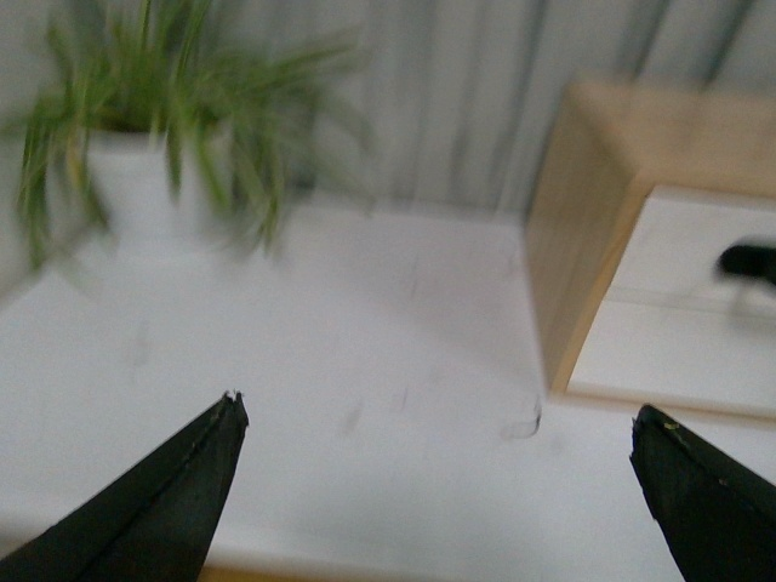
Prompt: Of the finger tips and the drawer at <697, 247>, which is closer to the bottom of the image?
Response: The finger tips.

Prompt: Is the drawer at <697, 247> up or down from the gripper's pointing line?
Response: down

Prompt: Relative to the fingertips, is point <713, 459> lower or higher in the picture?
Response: Lower.

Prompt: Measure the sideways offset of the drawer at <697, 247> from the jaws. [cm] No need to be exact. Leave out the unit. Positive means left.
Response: -20

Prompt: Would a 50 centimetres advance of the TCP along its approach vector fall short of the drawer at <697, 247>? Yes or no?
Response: No.

